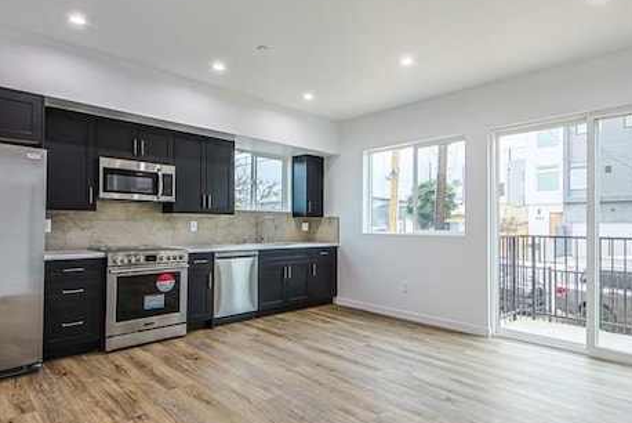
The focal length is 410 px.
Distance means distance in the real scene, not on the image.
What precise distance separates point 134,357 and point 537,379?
3.37 metres

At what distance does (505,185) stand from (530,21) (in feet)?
6.35

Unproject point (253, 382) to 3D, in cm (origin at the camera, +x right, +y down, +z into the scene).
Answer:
(-48, 129, 312)

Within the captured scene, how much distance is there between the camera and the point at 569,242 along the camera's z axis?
13.8 feet

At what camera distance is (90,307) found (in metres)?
3.71

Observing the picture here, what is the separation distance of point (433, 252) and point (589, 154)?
1.88 meters

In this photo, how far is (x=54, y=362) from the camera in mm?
3476

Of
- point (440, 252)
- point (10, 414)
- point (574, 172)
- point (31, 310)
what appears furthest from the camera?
point (440, 252)

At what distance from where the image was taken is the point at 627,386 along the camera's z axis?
3123 mm

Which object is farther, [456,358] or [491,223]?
[491,223]

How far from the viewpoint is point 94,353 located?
3765 mm

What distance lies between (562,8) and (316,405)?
10.5ft

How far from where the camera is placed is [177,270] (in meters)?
4.31

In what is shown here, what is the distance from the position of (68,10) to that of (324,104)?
3.03 metres

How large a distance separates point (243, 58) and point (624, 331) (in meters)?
4.35

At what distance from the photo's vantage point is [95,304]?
3.74m

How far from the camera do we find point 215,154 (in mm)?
5008

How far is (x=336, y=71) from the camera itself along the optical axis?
414cm

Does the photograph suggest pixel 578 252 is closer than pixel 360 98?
Yes

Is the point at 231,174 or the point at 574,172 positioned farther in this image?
the point at 231,174

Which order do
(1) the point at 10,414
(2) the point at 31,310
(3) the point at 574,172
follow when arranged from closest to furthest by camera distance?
(1) the point at 10,414, (2) the point at 31,310, (3) the point at 574,172

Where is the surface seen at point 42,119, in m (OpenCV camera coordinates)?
(-2.23, -0.75, 3.29)

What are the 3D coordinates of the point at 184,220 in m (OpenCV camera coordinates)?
(-1.66, 0.11, 5.13)
